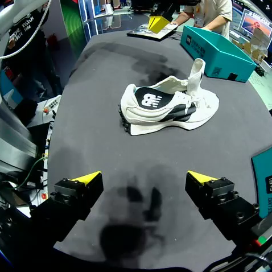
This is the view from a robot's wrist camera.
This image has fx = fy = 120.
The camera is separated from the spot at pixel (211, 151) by 0.277 meters.
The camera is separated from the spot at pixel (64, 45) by 2.461 meters.
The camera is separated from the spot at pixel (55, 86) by 1.099 meters.
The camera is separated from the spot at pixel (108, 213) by 0.230 meters.
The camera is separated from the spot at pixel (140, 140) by 0.302 meters.
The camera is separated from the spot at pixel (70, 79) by 0.433 meters.
